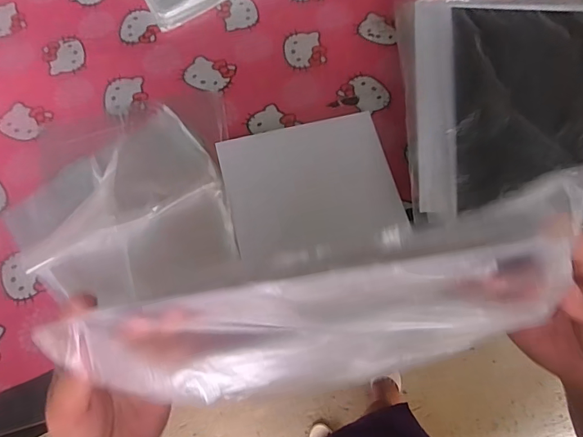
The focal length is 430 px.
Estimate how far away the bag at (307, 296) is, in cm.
23.5
